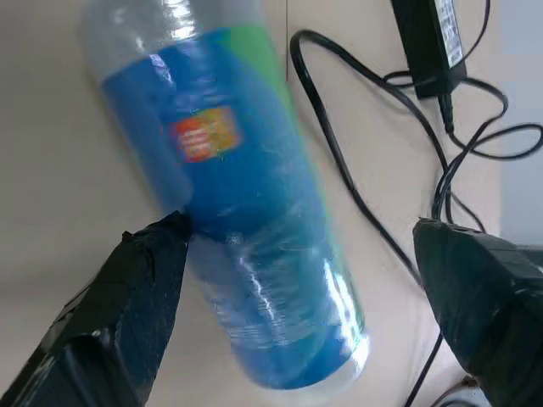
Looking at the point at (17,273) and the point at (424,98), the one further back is the point at (424,98).
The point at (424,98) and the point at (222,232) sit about 22 centimetres from each other.
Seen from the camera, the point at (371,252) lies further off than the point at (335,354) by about 10 centimetres.
